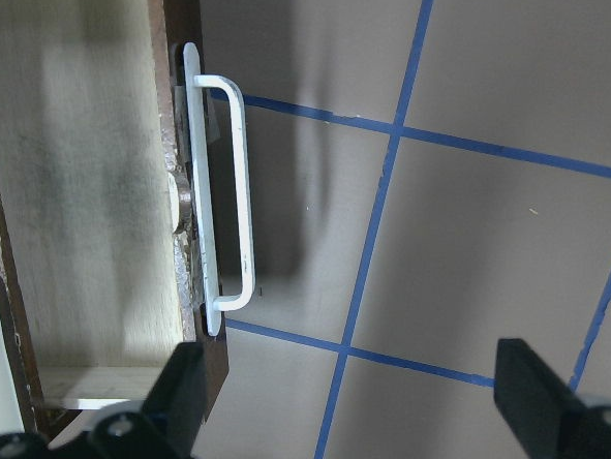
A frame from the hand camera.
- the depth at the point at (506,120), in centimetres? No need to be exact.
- roughly 44 centimetres
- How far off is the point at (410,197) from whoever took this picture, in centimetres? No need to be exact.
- roughly 47 centimetres
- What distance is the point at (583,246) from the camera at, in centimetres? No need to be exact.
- roughly 46 centimetres
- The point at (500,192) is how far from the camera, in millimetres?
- roughly 460 millimetres
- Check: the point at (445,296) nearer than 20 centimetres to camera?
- no
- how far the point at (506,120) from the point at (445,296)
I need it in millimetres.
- roughly 180 millimetres
